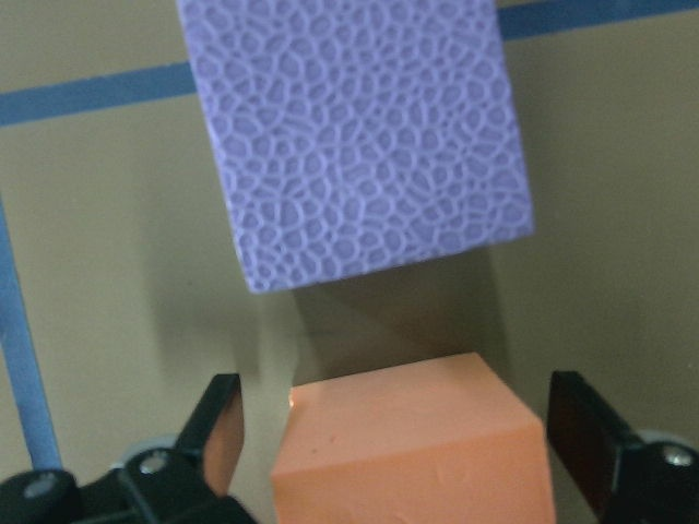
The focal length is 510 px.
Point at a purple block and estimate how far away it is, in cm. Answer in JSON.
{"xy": [360, 115], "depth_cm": 9.7}
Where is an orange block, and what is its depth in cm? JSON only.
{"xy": [428, 441], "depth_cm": 11.0}
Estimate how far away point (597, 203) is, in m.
0.165
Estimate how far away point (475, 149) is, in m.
0.098
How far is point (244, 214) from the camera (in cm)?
9.9
